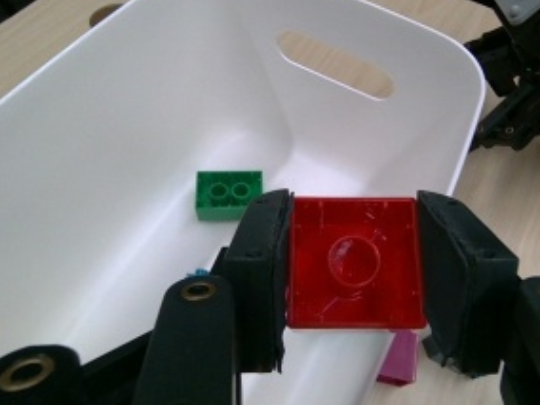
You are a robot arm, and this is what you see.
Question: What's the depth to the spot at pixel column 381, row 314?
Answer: about 0.096 meters

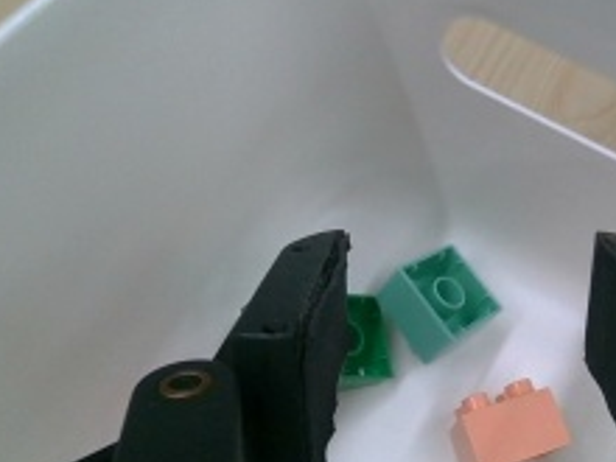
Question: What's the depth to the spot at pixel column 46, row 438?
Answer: about 0.187 meters

